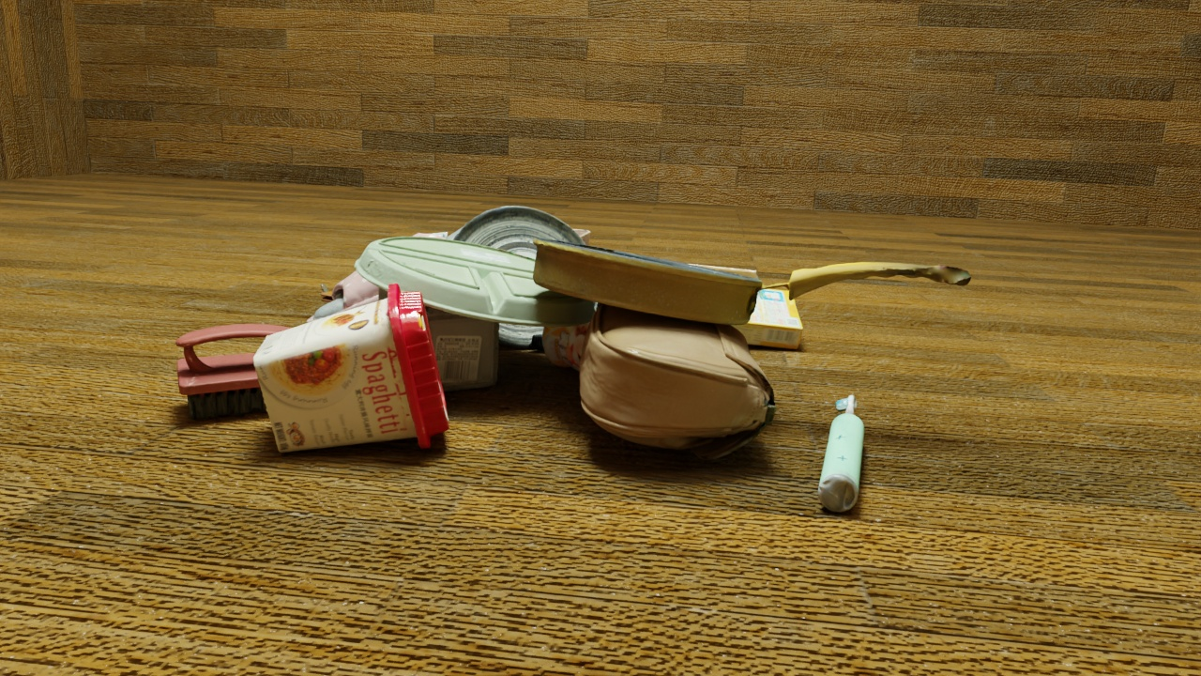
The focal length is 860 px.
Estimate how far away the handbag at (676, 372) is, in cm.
70.4
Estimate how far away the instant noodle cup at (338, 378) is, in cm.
65.7
